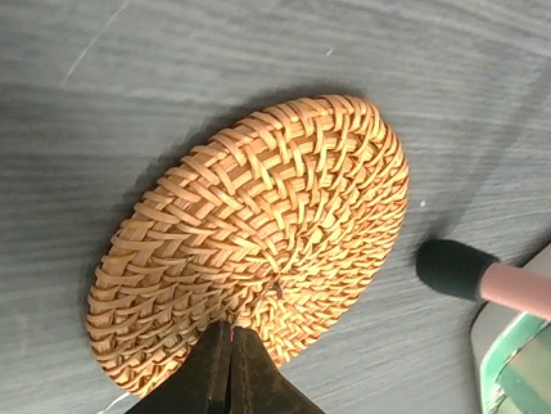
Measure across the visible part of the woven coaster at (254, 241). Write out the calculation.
Actual size: about 9.0 cm
Edge pixels: (105, 369), (389, 130)
Size in the image = sqrt((389 - 105)^2 + (369 - 130)^2) = 371 px
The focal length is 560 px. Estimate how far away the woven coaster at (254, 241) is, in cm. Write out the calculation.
Distance = focal length * actual size / size in the image = 560 * 9.0 / 371 = 13.6 cm
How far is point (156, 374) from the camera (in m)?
0.144
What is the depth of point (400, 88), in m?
0.136
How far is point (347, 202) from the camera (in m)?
0.140
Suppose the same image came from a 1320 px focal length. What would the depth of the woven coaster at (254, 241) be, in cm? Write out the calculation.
Distance = focal length * actual size / size in the image = 1320 * 9.0 / 371 = 32.0 cm
